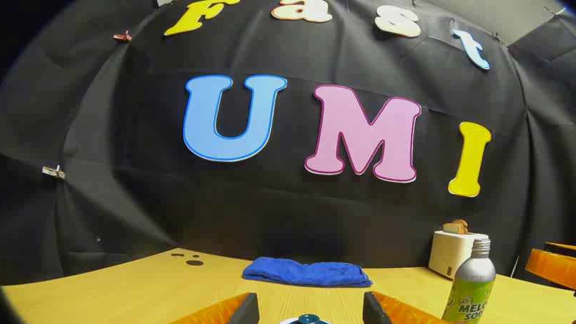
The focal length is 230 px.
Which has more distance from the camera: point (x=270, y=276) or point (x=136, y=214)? My answer is point (x=136, y=214).
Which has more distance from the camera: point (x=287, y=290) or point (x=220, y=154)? My answer is point (x=220, y=154).
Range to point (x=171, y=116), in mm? Around 754 millimeters.
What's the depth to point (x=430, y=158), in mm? 727 millimeters or so.
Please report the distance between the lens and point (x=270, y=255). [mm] 732 millimeters, roughly.
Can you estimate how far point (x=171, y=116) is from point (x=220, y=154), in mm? I'd say 265 millimeters.
